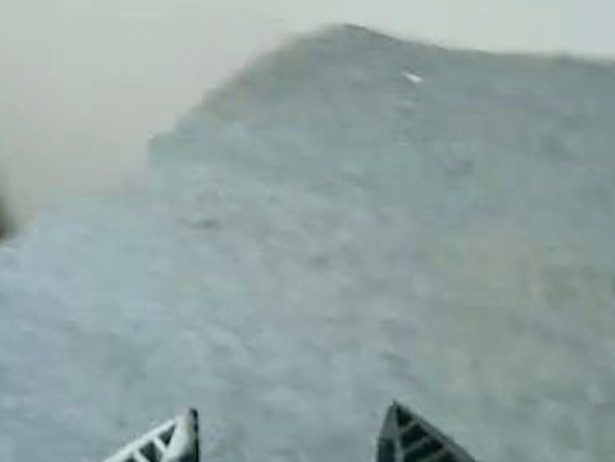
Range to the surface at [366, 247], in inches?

That's 12.8 inches.

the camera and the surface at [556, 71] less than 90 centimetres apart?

yes

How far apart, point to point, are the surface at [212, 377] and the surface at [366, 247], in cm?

Approximately 8.6 centimetres.

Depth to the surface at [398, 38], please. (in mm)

511 millimetres, roughly.

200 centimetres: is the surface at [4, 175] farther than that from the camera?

no

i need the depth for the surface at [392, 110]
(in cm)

I'd say 40.5 centimetres.

